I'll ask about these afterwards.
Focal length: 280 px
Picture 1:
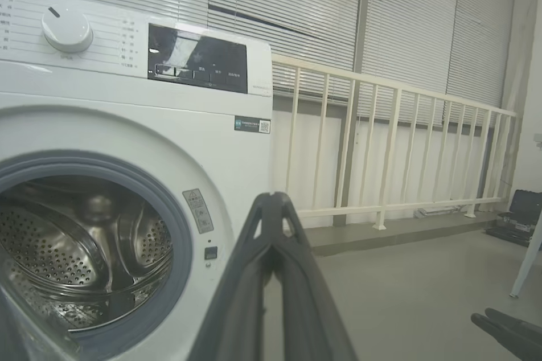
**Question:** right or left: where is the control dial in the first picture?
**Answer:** left

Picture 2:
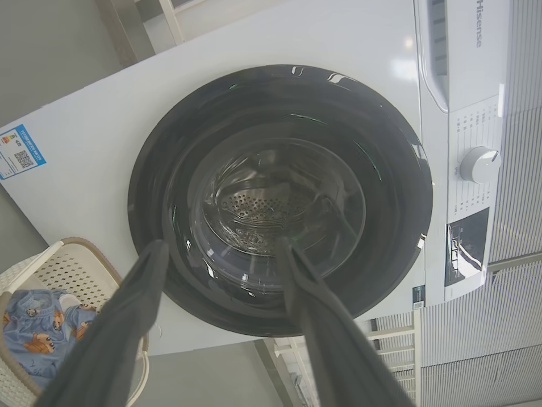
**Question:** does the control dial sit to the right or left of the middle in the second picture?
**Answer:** right

